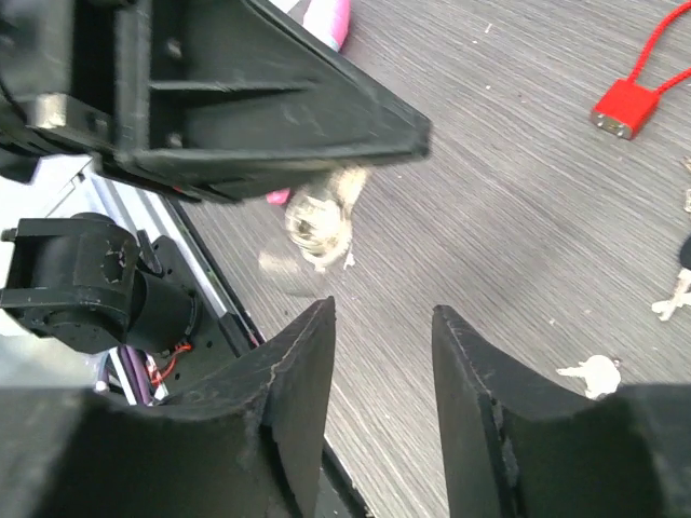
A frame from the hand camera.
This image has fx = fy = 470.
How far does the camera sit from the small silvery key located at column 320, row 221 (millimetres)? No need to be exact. 144
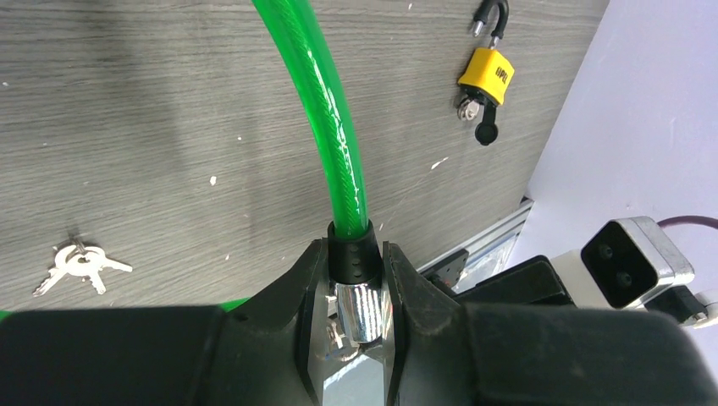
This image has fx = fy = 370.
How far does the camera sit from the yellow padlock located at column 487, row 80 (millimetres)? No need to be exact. 312
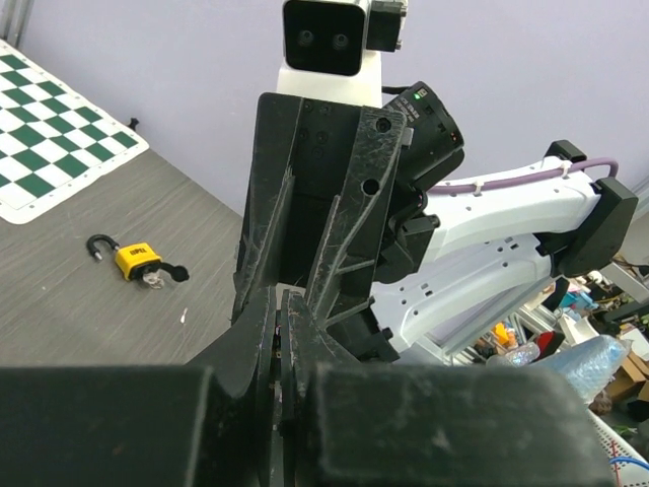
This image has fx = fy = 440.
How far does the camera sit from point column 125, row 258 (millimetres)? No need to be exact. 524
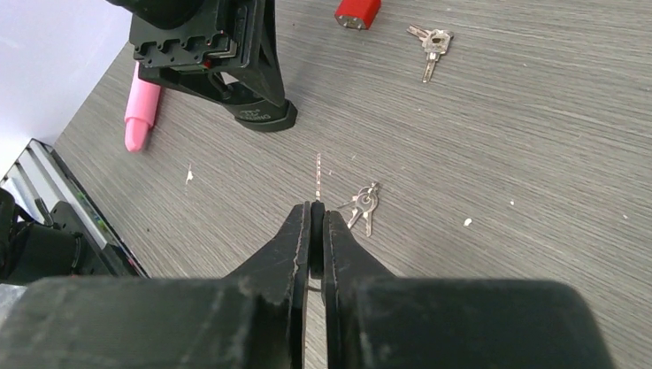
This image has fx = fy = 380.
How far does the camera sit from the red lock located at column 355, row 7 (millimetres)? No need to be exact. 345
